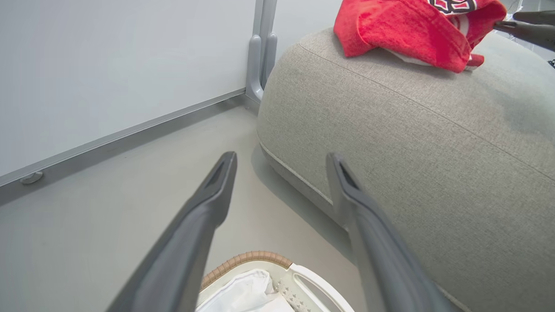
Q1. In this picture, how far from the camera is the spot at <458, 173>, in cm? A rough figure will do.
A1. ~26 cm

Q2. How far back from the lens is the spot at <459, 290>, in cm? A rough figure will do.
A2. ~31 cm

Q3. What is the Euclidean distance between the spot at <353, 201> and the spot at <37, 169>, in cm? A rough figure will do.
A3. ~57 cm

